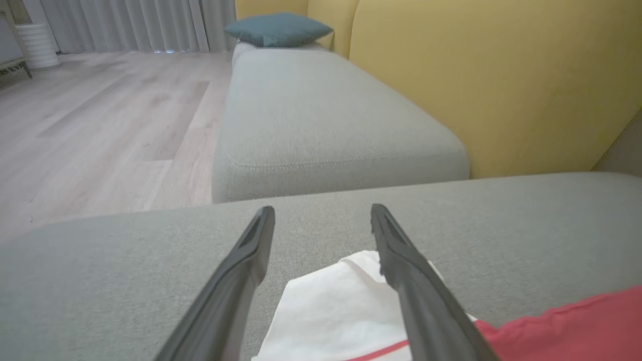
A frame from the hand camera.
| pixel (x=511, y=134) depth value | 505 mm. |
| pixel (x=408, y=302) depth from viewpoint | 69 mm. |
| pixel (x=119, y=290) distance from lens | 201 mm. |
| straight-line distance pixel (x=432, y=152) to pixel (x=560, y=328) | 391 mm. |
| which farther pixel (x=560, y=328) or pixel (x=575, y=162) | Pixel (x=575, y=162). |
